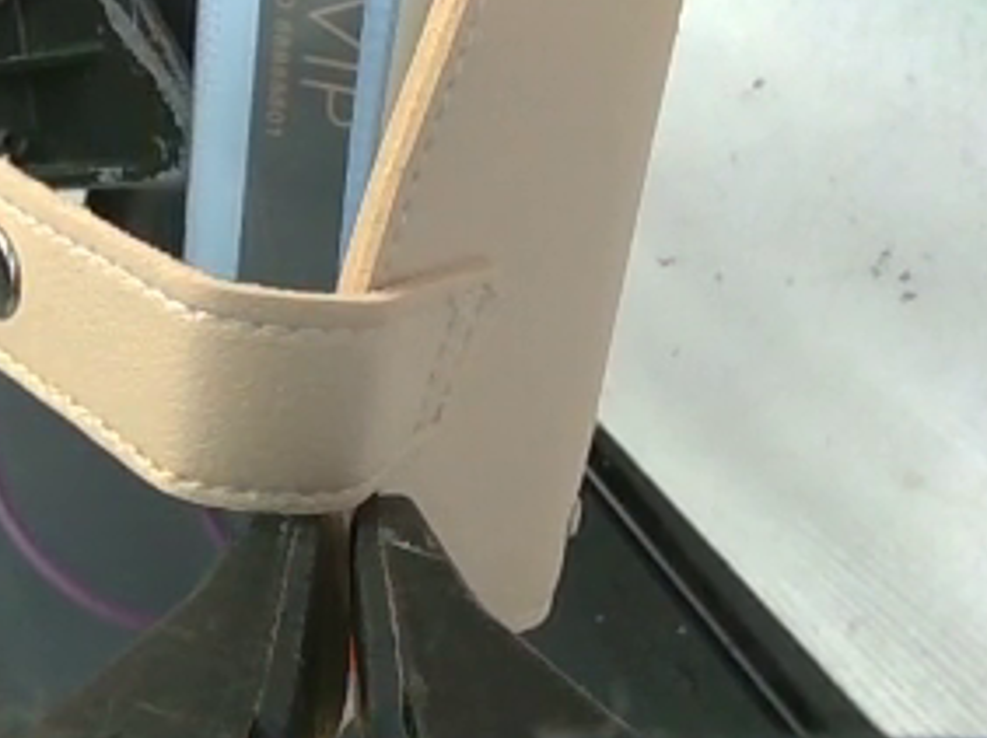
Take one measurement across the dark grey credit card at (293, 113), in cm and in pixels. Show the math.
Real span: about 1.0 cm
Edges: (256, 110), (350, 119)
Apparent span = sqrt((350 - 256)^2 + (119 - 110)^2) = 94 px
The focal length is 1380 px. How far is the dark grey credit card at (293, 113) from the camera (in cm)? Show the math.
Depth = focal length * real span / apparent span = 1380 * 1.0 / 94 = 14.7 cm
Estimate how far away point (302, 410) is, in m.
0.126
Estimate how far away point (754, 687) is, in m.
0.487
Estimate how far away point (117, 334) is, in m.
0.126
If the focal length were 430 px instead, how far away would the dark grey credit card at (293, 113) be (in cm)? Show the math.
Depth = focal length * real span / apparent span = 430 * 1.0 / 94 = 4.6 cm
